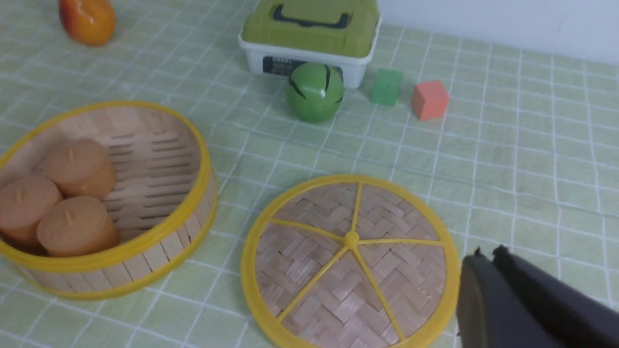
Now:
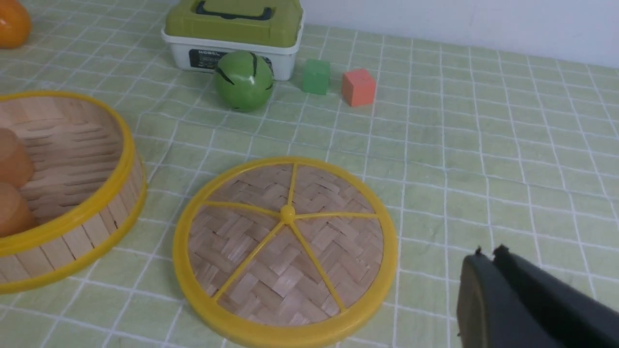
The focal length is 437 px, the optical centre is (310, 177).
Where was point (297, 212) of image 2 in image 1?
[360, 238]
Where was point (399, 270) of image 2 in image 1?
hidden
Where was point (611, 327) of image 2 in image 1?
on the gripper
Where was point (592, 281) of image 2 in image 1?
out of view
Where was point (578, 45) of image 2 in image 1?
out of view
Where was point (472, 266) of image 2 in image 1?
on the gripper
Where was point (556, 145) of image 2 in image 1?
out of view
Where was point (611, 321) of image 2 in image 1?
on the gripper
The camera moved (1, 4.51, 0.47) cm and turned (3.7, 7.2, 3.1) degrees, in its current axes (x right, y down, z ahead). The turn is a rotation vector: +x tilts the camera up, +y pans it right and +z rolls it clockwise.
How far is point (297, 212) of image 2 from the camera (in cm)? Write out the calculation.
In image 1: (360, 238)
Lens distortion: small
Without the rotation = (360, 238) rotated by (-3.7, -7.2, -3.1) degrees = (309, 265)
Shift in y = 265 - 212 = 53 px
Pixels from centre = 265 - 177 = 88 px
Depth = (focal length · move down - pixels from centre · move ahead) / shift = (437 · 4.51 - 88 · 0.47) / 53 = (1970.87 - 41.36) / 53 = 1929.51 / 53 = 36.4 cm
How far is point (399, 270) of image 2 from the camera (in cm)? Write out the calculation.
In image 1: hidden, so can't triangulate
Depth by eye ≈ 35.5 cm
